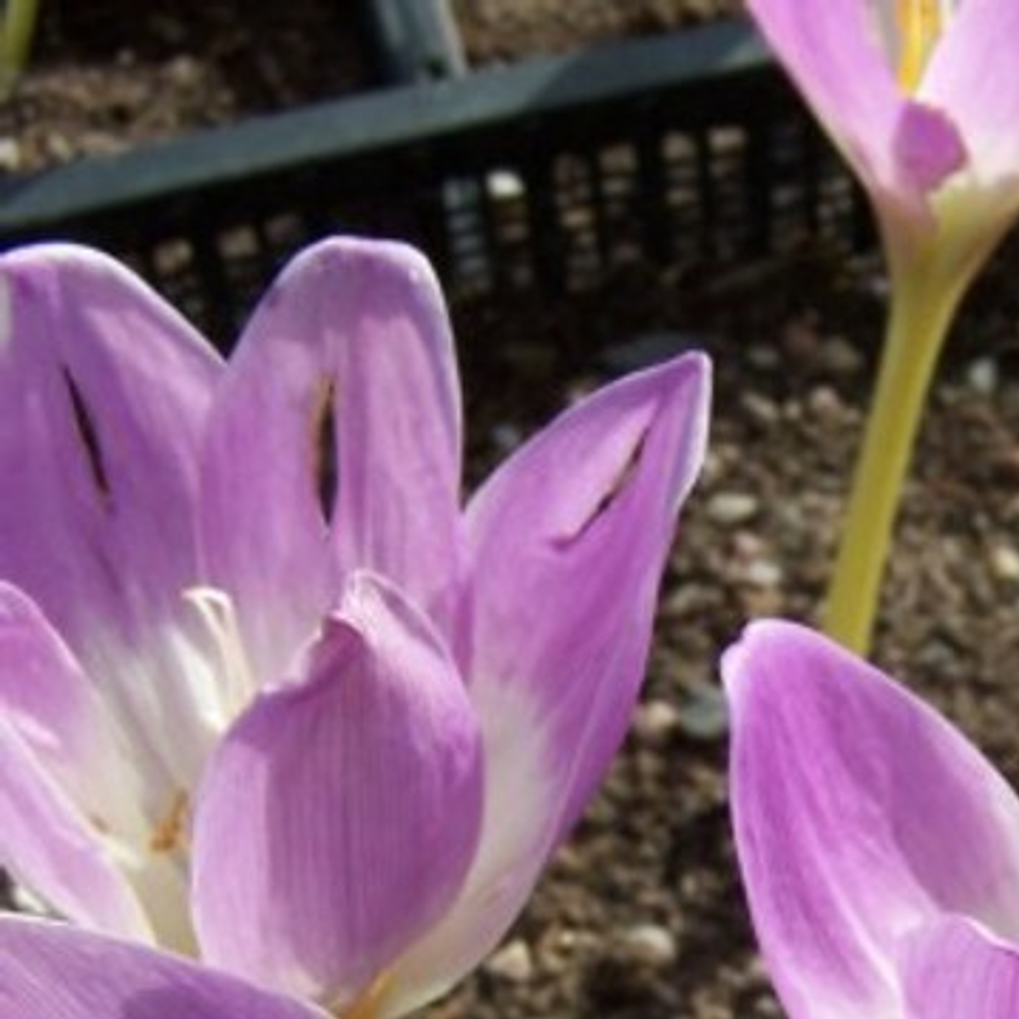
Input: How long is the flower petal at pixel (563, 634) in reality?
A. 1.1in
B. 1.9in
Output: B
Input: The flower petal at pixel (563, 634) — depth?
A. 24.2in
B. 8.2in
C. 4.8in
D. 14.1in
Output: D
